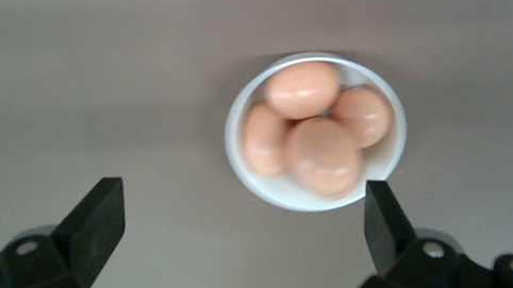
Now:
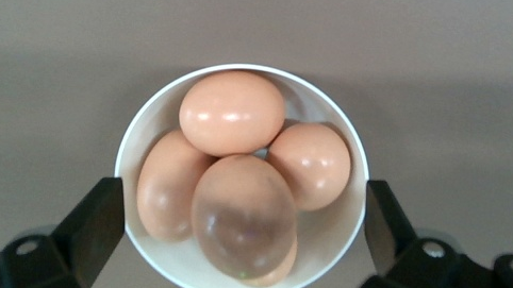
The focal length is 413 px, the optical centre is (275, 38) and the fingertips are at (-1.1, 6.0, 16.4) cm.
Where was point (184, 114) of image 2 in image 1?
[271, 95]
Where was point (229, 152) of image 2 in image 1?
[306, 116]
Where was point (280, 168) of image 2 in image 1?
[341, 122]
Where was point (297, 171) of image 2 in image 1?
[353, 124]
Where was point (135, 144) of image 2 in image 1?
[238, 116]
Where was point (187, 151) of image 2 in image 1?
[275, 118]
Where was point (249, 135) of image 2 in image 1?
[318, 103]
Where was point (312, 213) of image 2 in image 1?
[367, 147]
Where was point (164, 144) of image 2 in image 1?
[258, 114]
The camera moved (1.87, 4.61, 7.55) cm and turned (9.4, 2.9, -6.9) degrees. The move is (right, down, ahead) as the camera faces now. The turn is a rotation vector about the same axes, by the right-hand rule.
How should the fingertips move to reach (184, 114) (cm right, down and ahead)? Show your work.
Same point in image 1: (271, 95)
Lens distortion: small
Corrected for the turn = (271, 95) rotated by (-9.4, -2.9, 6.9) degrees = (238, 164)
Disparity in x = 238 − 184 = 54 px
Pixels from centre = 238 − 275 = -37 px
Depth = (focal length × move right − pixels from centre × move ahead) / disparity = (413 × 1.87 − (-37) × 7.55) / 54 = (772.31 − (-279.35)) / 54 = 1051.66 / 54 = 19.5 cm
Right of the camera = (x − centre x) × depth / focal length = (184 − 275) × 19.5 / 413 = -4.3 cm
Down from the camera = (y − centre y) × depth / focal length = (114 − 38) × 19.5 / 413 = 3.6 cm
From the fingertips = (right, down, depth) − fingertips = (-4.3, 3.6, 19.5) − (-1.1, 6.0, 16.4) = (-3.2, -2.4, 3.1) cm
Between the fingers? no
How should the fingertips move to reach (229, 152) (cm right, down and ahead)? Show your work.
Same point in image 1: (306, 116)
Lens distortion: small
Corrected for the turn = (306, 116) rotated by (-9.4, -2.9, 6.9) degrees = (272, 191)
Disparity in x = 272 − 229 = 43 px
Pixels from centre = 272 − 275 = -3 px
Depth = (focal length × move right − pixels from centre × move ahead) / disparity = (413 × 1.87 − (-3) × 7.55) / 43 = (772.31 − (-22.65)) / 43 = 794.96 / 43 = 18.5 cm
Right of the camera = (x − centre x) × depth / focal length = (229 − 275) × 18.5 / 413 = -2.1 cm
Down from the camera = (y − centre y) × depth / focal length = (152 − 38) × 18.5 / 413 = 5.1 cm
From the fingertips = (right, down, depth) − fingertips = (-2.1, 5.1, 18.5) − (-1.1, 6.0, 16.4) = (-1.0, -0.9, 2.1) cm
Between the fingers? no
